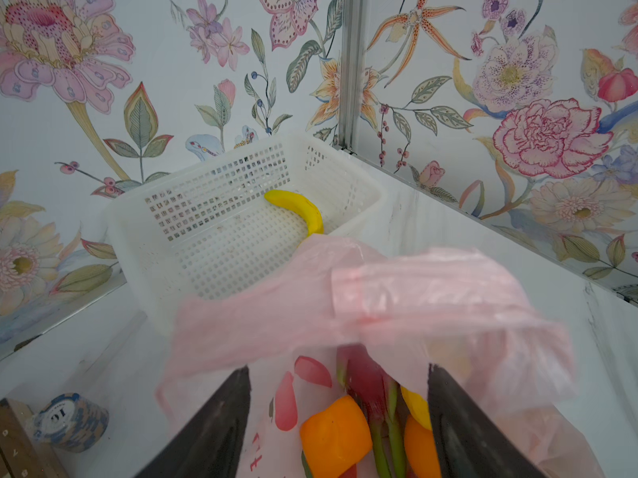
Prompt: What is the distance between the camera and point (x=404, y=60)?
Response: about 529 millimetres

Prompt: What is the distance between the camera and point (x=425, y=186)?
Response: about 643 millimetres

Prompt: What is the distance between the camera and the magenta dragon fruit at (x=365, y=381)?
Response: about 289 millimetres

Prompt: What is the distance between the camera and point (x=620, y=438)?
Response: about 290 millimetres

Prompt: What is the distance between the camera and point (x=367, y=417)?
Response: about 292 millimetres

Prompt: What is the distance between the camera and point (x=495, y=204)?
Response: about 544 millimetres

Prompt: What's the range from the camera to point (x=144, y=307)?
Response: about 297 millimetres

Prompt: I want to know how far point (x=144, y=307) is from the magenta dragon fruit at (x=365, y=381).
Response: about 243 millimetres

